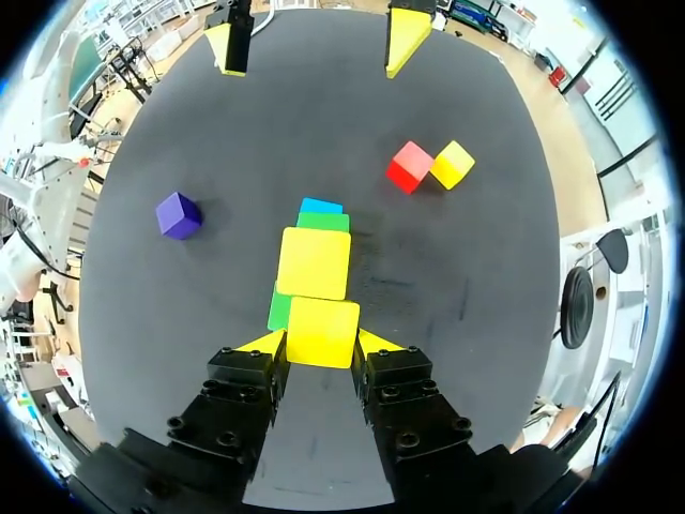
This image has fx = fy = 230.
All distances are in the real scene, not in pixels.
Measured point to point, the spot at (161, 333) and the spot at (344, 260) are 8.4 in apart.
The spot at (490, 250) lies at roughly 7.3 in from the camera.
Comparing how far the spot at (203, 126) and the spot at (264, 273) are from the camera, the farther is the spot at (203, 126).
Measured from the camera, the spot at (412, 147) is 6.8 in away.
The spot at (344, 260) appears at a camera distance of 3.6 in.
Seen from the camera, the spot at (492, 379) lies at a depth of 6.4 in.
